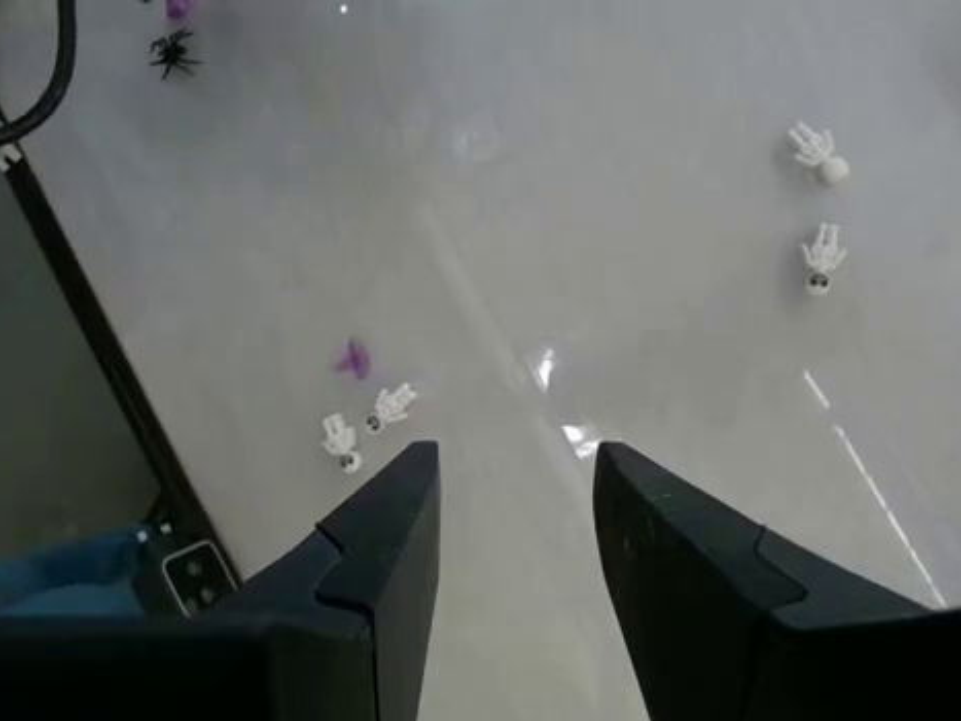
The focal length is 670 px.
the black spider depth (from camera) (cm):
42
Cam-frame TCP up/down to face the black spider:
up
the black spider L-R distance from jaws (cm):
left by 20
